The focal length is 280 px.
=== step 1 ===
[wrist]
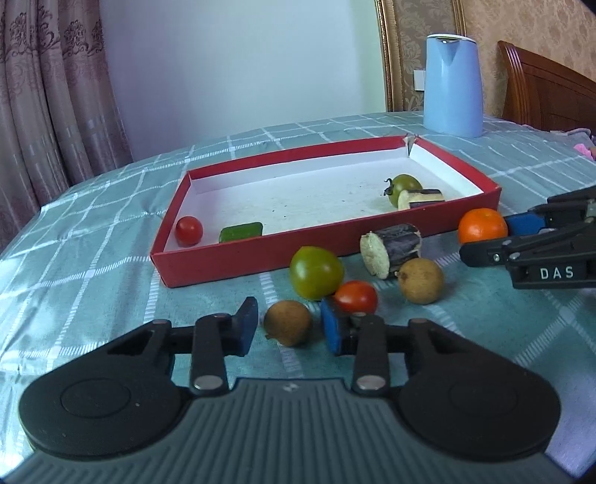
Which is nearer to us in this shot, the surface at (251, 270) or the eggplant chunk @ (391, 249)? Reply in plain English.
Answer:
the eggplant chunk @ (391, 249)
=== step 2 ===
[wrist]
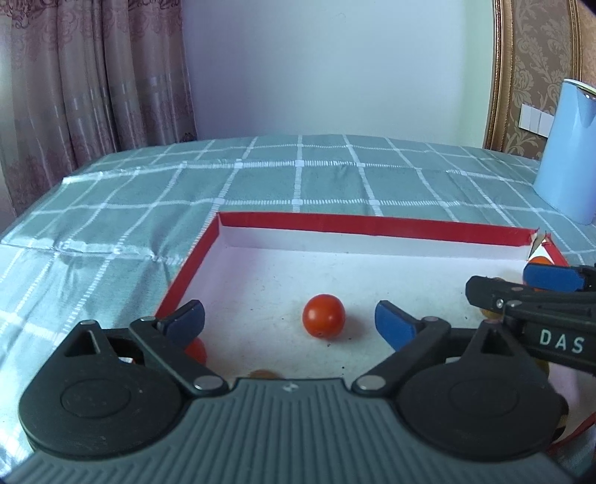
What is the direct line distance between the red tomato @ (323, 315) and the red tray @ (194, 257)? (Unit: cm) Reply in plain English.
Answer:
The distance is about 10.0 cm.
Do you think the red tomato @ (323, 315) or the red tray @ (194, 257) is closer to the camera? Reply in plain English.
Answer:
That's the red tomato.
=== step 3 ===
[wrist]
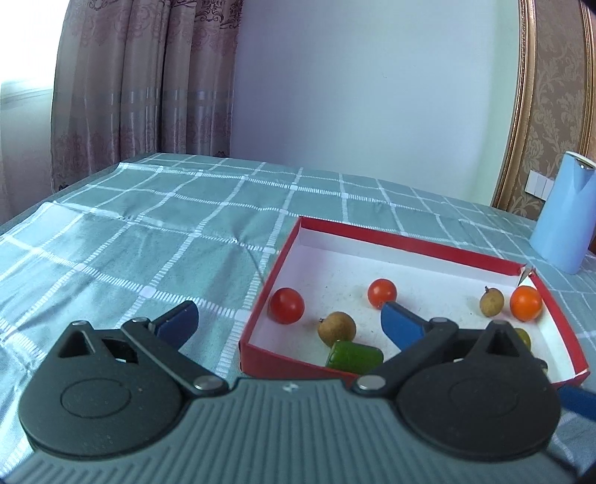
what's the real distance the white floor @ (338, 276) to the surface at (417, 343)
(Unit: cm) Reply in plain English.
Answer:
They're about 19.6 cm apart.
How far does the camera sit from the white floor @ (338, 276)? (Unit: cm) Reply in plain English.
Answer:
27.2 cm.
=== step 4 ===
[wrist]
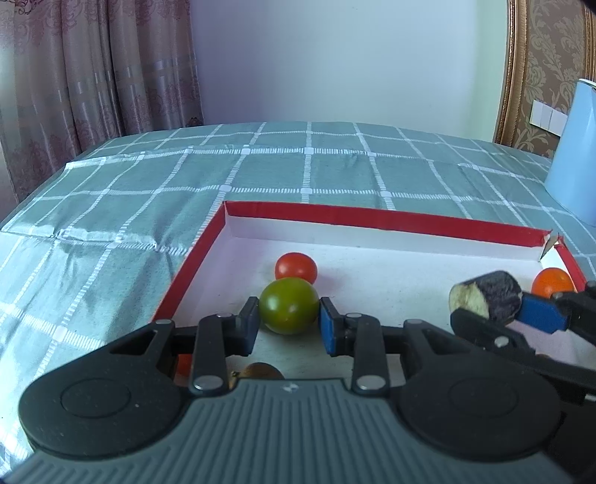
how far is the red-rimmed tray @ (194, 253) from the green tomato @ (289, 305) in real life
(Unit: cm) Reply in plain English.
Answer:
I'd say 8.0 cm.
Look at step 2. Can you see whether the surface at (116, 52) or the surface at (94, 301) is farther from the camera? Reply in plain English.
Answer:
The surface at (116, 52) is further.
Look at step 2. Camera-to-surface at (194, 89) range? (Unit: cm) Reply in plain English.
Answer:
Its depth is about 107.6 cm.
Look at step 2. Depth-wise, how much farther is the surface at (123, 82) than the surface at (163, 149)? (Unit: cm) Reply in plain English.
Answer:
By about 19.5 cm.
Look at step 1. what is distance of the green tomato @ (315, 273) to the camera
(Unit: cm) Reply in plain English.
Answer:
I'd say 16.6 cm.
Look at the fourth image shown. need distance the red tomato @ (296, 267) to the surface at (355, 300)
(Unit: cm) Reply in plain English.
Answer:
Roughly 4.7 cm.
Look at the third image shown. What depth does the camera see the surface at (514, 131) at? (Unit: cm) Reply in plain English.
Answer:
I'd estimate 71.2 cm.
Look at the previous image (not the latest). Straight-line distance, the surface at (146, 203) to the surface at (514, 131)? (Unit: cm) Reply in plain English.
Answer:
Roughly 113.9 cm in a straight line.
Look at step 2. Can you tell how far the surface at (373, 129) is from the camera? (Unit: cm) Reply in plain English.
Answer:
Around 97.8 cm.
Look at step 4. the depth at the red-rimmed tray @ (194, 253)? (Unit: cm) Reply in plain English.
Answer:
Close to 17.9 cm.
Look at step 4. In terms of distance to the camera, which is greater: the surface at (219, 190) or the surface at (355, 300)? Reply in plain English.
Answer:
The surface at (219, 190) is further.
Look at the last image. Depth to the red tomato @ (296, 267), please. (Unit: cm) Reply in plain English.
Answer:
Its depth is about 17.8 cm.
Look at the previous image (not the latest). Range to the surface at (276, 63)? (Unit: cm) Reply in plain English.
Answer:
106.4 cm.
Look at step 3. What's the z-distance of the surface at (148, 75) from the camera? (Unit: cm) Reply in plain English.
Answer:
70.7 cm or so.
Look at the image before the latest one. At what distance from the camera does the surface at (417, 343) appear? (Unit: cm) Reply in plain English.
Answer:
I'd say 7.6 cm.
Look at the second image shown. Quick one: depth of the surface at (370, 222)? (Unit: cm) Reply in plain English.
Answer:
The depth is 22.0 cm.
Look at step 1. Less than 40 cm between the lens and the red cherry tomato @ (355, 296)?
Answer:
Yes
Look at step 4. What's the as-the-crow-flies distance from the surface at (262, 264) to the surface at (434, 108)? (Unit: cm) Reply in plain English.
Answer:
Just about 97.1 cm.
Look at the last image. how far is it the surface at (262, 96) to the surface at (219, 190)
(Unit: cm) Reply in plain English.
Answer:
My estimate is 89.7 cm.
